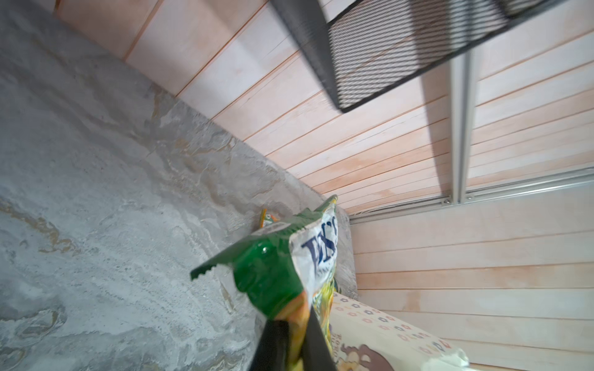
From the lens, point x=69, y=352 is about 188 mm away.
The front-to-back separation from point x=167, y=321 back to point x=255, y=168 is 194 mm.
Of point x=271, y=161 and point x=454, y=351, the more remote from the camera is point x=271, y=161.
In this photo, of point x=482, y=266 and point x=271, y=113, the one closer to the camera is point x=271, y=113.
